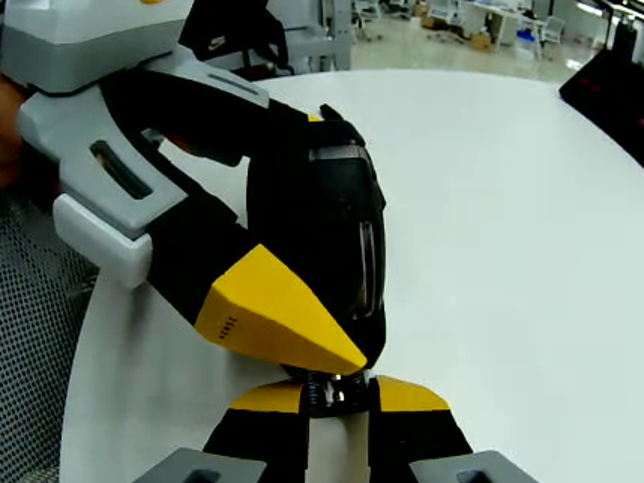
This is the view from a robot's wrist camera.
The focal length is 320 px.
Operator: depth of the small metal end hook near (335, 389)
Report lengths in m.
Robot: Around 0.119 m.
Operator: Give me the depth of the point at (111, 293). Report lengths in m.
Robot: Depth: 0.171 m.
Operator: Find the depth of the point at (551, 26). Report lengths in m.
Robot: I'd estimate 2.835 m.
Operator: distance from camera to the point at (419, 90), in m?
Robot: Maybe 0.354 m.
Operator: Which of the point at (299, 408) and the point at (481, 462) is at the front, depth-wise?
Robot: Should be the point at (481, 462).
Operator: Is it the case that the point at (347, 311) is closer to the camera than the point at (473, 377)? (Y/N)
Robot: Y
Operator: Say how far the small metal end hook near (335, 389) is from the point at (473, 377). Report lengths in m.
Robot: About 0.066 m, straight-line.
Operator: Using depth, how far is the point at (347, 311) from the point at (419, 90), in m?
Robot: 0.349 m or so.
